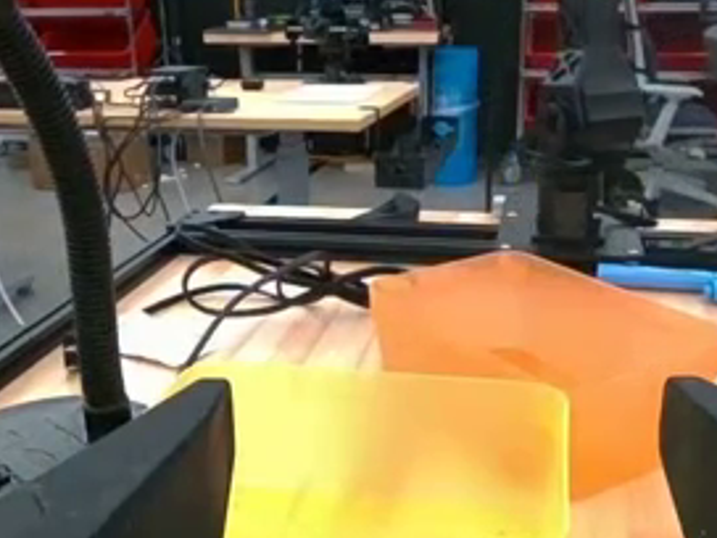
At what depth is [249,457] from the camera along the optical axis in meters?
0.439

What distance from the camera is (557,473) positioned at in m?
0.372

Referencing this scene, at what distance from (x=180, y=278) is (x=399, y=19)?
395.6cm

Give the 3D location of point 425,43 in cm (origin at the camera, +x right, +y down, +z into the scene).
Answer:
(30.6, -102.0, 386.6)

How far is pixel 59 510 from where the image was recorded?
2.74 inches

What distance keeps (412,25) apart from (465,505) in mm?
4153

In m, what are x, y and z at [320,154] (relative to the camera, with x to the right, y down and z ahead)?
(-0.128, -0.392, 2.931)

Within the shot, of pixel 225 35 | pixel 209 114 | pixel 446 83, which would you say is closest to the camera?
pixel 209 114

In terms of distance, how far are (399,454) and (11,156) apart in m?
3.771

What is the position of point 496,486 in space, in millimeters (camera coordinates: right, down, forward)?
(68, 107, 417)

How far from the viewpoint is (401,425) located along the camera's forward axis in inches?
16.34

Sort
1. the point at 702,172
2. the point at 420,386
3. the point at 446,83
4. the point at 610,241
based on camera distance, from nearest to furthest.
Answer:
1. the point at 420,386
2. the point at 610,241
3. the point at 702,172
4. the point at 446,83

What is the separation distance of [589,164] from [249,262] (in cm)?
30.3

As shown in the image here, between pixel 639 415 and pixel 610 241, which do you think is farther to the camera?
pixel 610 241

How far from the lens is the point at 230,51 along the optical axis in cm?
471.5

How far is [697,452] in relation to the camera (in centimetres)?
9.6

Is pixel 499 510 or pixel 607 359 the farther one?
pixel 607 359

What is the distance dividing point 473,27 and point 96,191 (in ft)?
14.698

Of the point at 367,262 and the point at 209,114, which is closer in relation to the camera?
the point at 367,262

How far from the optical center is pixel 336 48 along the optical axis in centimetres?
345.5

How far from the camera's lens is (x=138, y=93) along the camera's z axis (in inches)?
89.36

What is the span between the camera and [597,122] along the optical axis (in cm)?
67.9

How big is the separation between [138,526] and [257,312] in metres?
0.583
